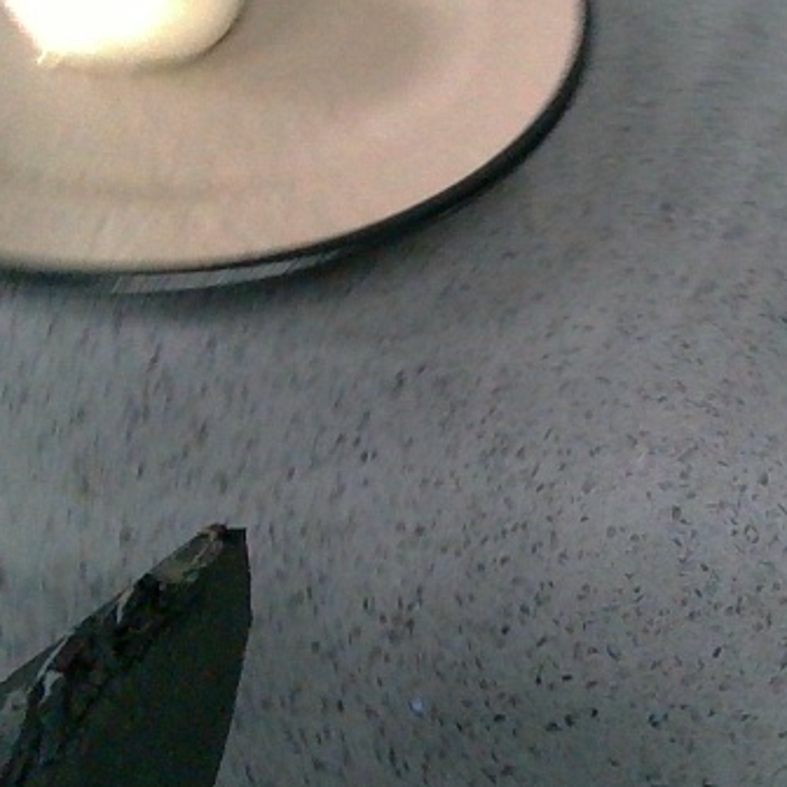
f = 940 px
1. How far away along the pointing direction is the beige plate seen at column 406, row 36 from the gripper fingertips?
Around 197mm
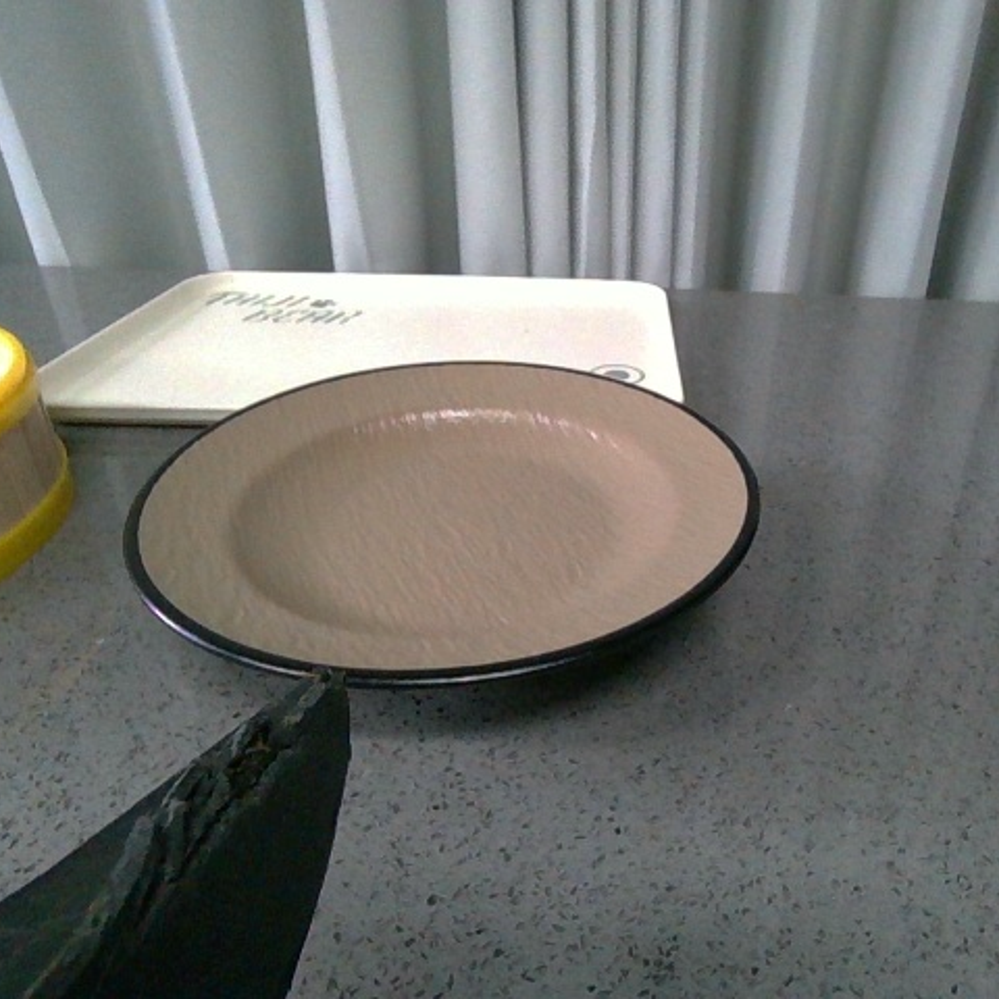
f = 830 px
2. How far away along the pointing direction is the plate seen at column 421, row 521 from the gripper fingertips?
Around 208mm
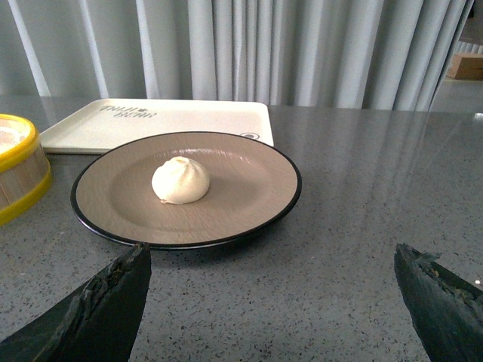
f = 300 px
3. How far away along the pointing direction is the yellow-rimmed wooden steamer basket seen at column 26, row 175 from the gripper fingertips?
Around 209mm
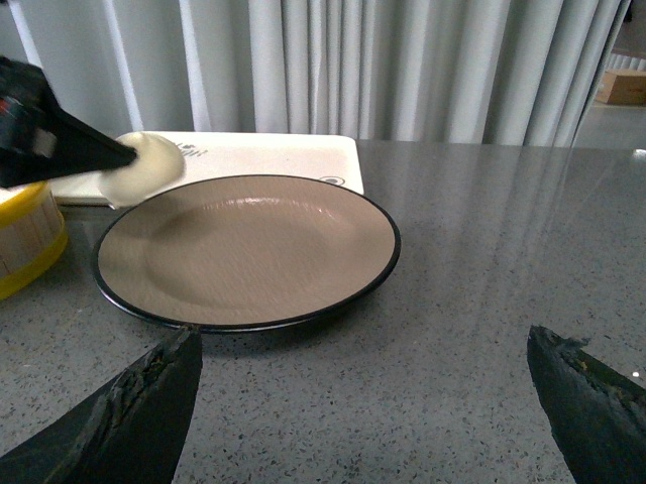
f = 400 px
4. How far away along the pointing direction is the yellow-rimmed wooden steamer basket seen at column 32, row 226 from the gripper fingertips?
Around 212mm
